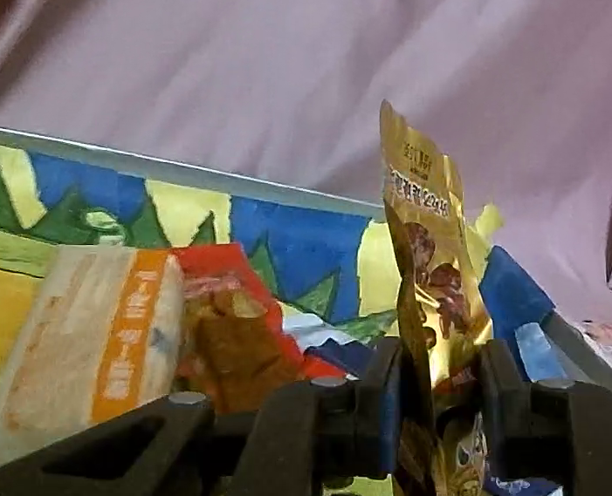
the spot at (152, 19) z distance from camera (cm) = 39.0
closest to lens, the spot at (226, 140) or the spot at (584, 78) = spot at (226, 140)
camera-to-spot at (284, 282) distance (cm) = 37.1
